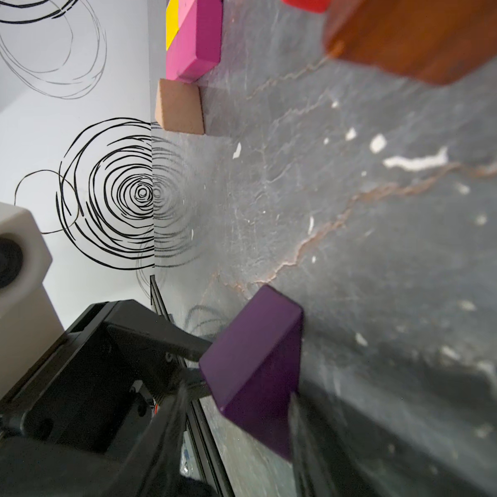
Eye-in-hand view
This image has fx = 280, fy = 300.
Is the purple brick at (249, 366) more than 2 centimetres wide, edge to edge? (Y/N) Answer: Y.
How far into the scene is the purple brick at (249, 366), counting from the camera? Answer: Somewhere near 9.3 centimetres.
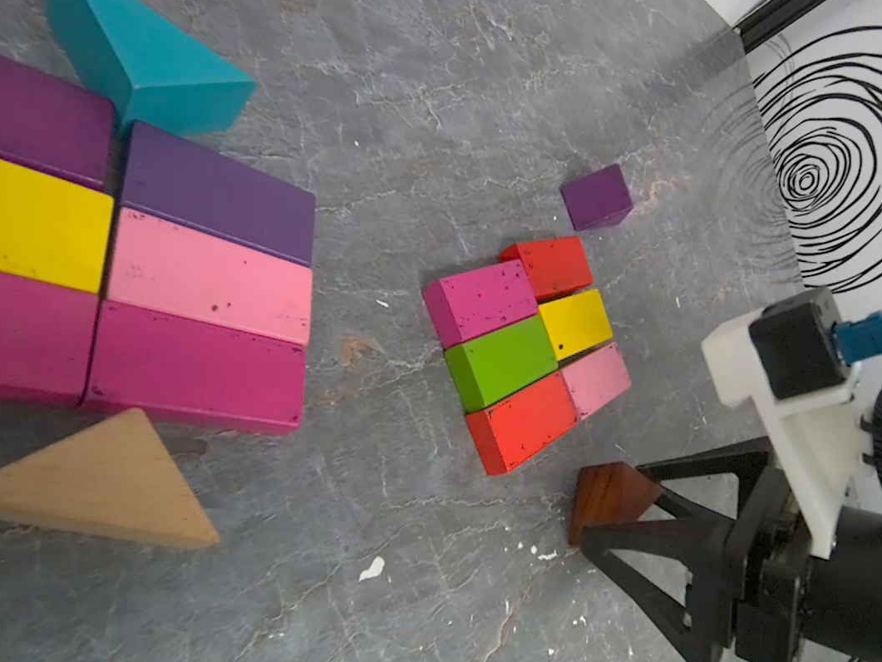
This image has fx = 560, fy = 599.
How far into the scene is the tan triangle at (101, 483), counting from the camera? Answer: Somewhere near 13.8 centimetres.
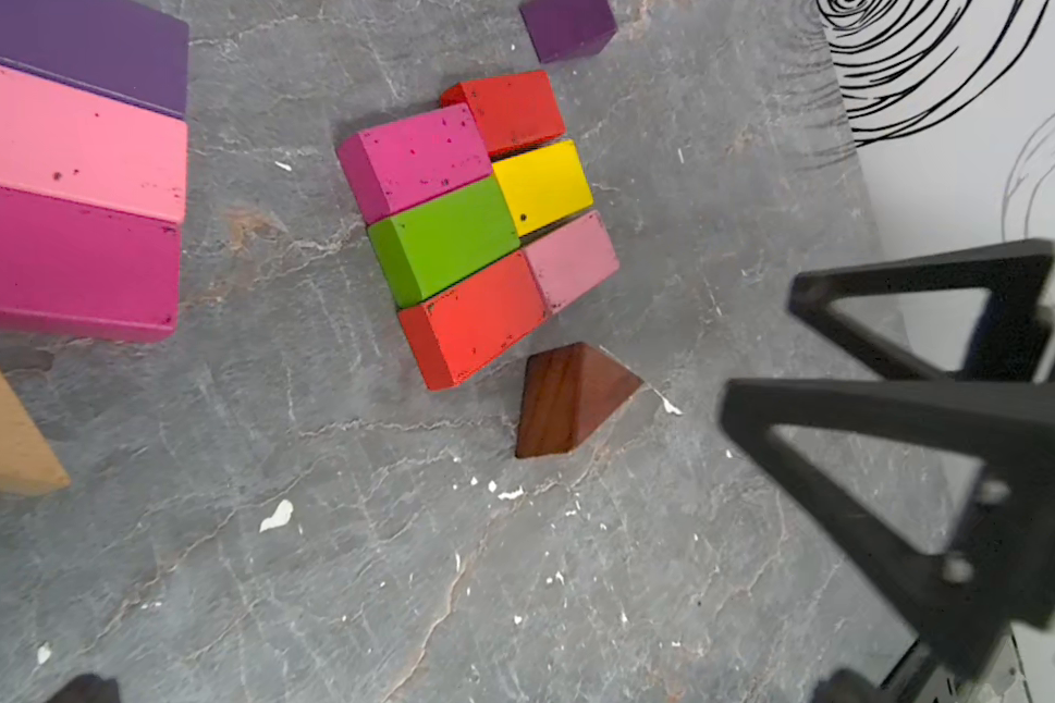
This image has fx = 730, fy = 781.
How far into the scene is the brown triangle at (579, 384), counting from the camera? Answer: Somewhere near 27.4 centimetres.
